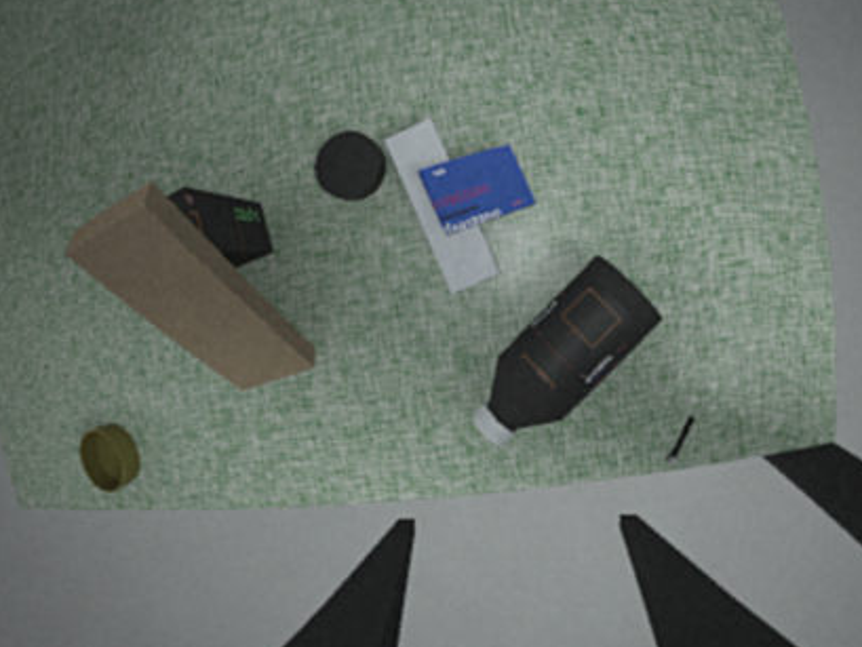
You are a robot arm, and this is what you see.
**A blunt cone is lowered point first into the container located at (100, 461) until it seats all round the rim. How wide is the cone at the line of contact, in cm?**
6.0 cm

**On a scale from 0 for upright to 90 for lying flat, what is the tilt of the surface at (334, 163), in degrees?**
90 degrees

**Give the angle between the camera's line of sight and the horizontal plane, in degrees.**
78 degrees

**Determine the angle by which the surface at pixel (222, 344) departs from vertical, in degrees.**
38 degrees

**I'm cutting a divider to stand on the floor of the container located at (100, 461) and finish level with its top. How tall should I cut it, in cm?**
2.4 cm

